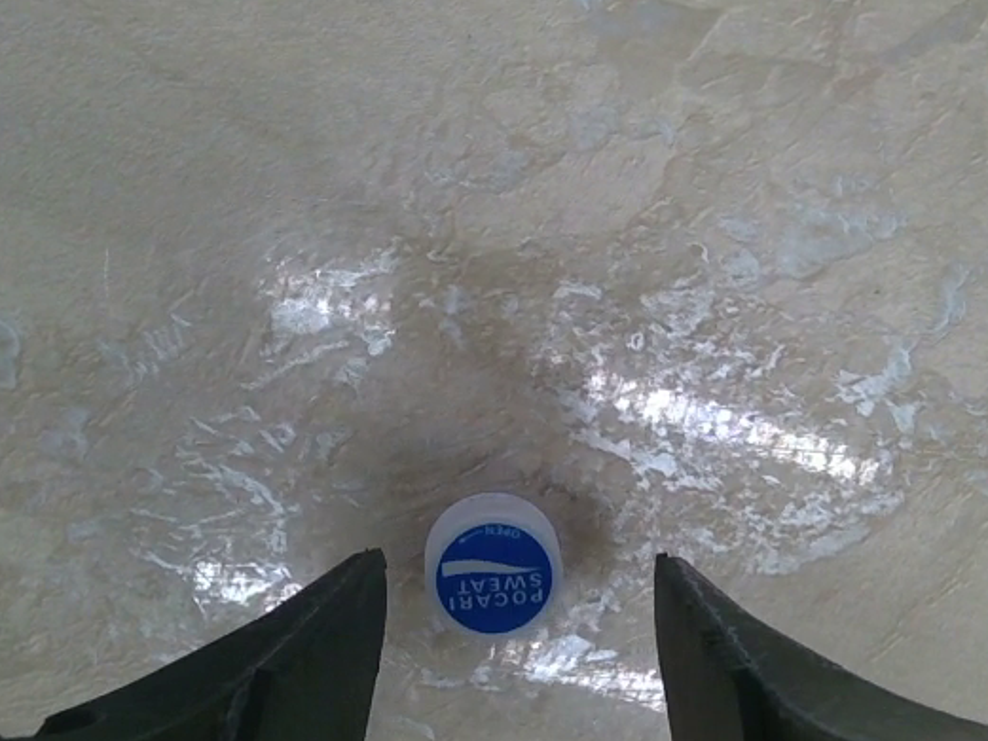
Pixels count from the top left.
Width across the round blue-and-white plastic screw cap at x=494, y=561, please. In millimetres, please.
~29mm
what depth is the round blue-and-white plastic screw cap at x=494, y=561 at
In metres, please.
~0.155m
